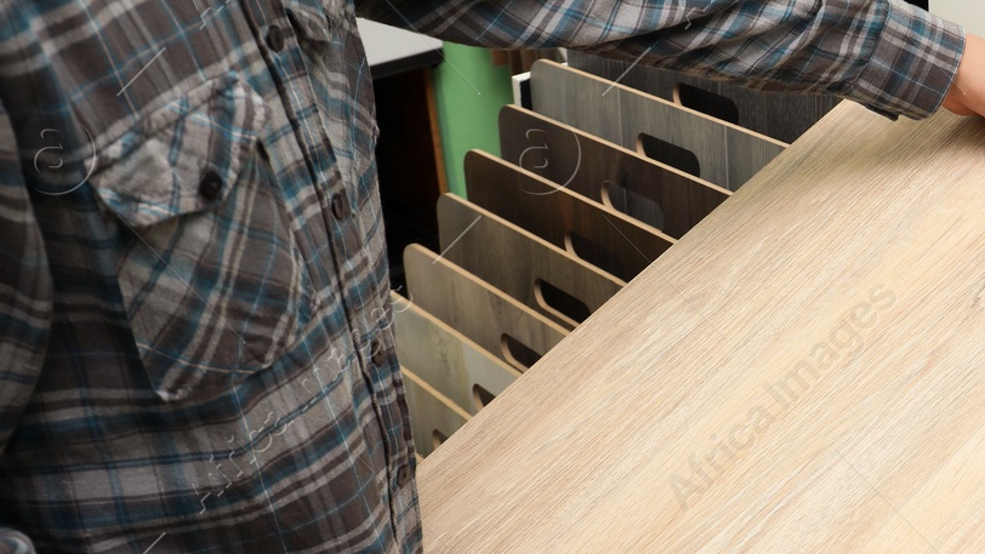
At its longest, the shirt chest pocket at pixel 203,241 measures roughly 15.3 centimeters.
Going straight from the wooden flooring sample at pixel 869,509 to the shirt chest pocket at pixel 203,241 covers 42.3 centimeters.
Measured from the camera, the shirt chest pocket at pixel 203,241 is 103.2 centimeters away.
